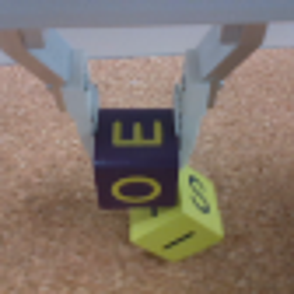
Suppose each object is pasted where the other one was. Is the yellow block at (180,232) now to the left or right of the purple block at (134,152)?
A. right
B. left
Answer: B
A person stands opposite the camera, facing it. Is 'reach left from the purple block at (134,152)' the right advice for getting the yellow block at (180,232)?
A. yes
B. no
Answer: A
